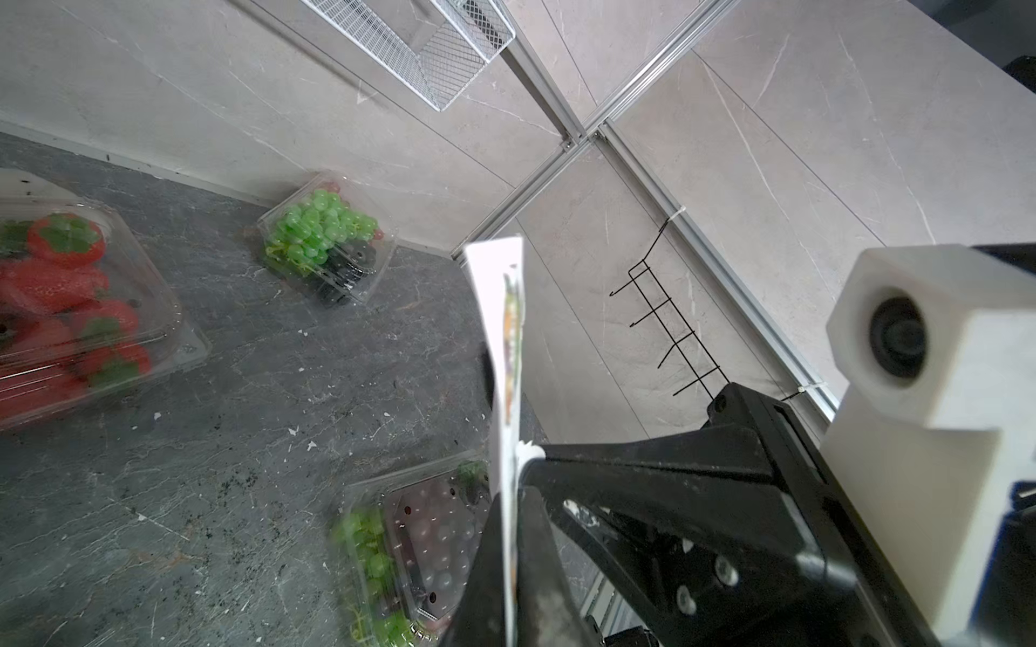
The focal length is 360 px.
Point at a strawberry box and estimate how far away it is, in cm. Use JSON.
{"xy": [99, 331], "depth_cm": 28.1}
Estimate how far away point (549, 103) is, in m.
0.704
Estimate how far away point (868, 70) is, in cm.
63.2
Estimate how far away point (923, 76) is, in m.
0.597
